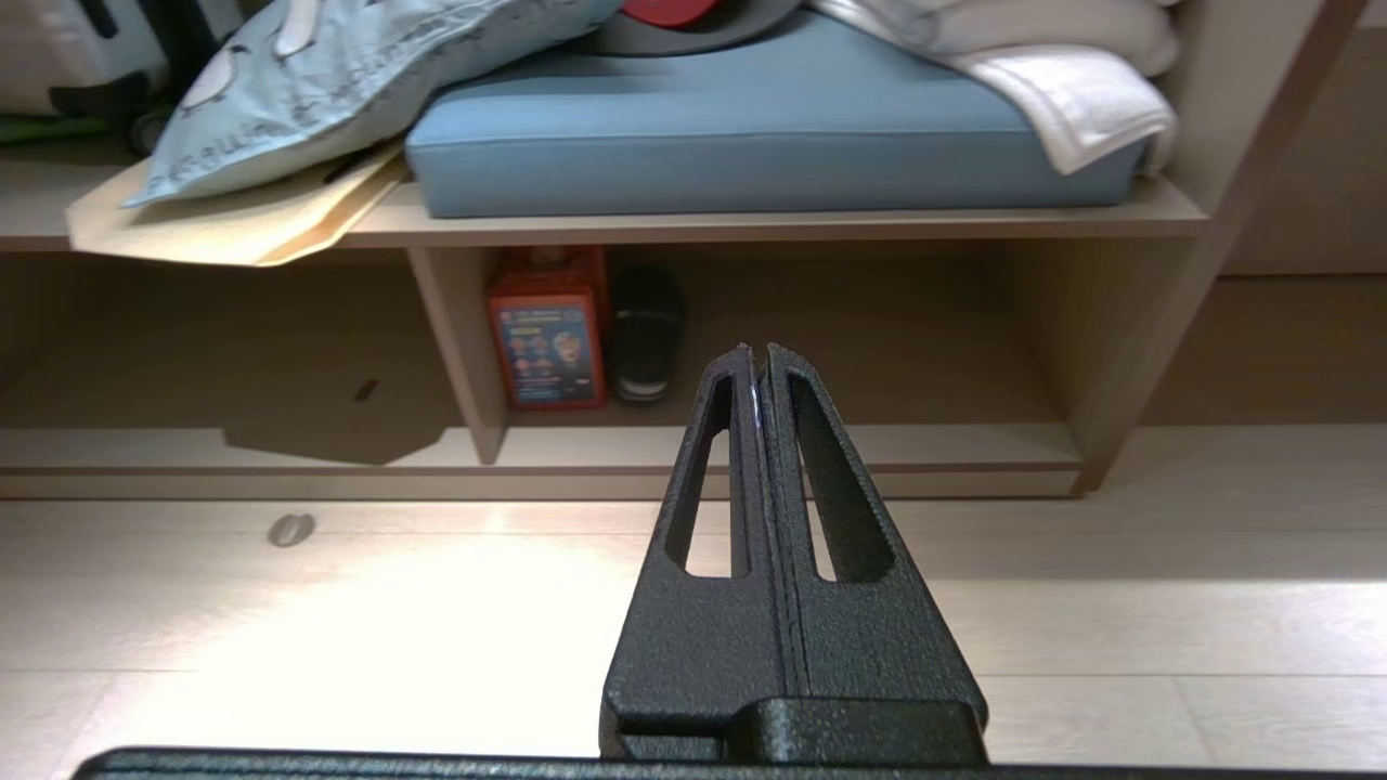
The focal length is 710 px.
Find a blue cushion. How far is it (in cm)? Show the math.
Position in the image: (806, 120)
Edges: (422, 117), (1015, 107)
Size in pixels = sqrt((1015 - 422)**2 + (117 - 107)**2) = 593 px
Actual size ~ 56.8 cm
Distance from the camera = focal length * actual size / size in pixels = 710 * 56.8 / 593 = 68.0 cm
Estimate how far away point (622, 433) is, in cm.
97.7
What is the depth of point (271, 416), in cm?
101.8
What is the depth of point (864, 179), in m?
0.684
